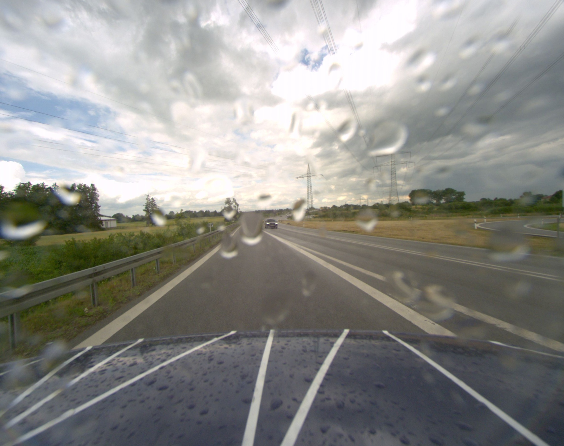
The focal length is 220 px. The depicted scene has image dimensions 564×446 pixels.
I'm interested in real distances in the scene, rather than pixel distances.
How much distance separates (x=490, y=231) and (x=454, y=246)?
13.4 metres

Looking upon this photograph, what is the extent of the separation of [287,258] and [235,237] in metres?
10.9

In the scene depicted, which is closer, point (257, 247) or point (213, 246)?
point (257, 247)

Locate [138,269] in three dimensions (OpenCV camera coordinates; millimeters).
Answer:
(-3706, 1196, 5491)

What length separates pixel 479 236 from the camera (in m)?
18.4

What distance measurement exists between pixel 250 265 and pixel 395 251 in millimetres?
6971

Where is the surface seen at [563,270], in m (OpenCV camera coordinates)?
(8.22, 1.37, 6.81)

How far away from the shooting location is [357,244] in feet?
43.1

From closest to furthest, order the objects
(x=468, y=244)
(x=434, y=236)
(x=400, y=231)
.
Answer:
1. (x=468, y=244)
2. (x=434, y=236)
3. (x=400, y=231)

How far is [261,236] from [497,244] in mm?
15976

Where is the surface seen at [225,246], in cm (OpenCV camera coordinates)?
(-349, 142, 1336)

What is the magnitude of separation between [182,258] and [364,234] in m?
16.4

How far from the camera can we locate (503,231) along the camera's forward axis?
21456 mm

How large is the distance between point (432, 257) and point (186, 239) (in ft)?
55.6

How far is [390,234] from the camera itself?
22030 millimetres

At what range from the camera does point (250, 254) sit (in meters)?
10.1

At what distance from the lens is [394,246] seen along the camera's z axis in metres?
12.4

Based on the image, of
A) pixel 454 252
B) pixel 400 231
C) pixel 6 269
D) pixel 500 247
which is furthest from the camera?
pixel 400 231

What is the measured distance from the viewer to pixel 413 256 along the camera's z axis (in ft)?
29.7

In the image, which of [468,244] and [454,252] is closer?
[454,252]

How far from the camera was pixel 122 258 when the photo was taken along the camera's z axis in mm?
9019

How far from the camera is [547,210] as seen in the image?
7383 centimetres

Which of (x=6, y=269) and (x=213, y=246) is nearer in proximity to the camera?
(x=6, y=269)
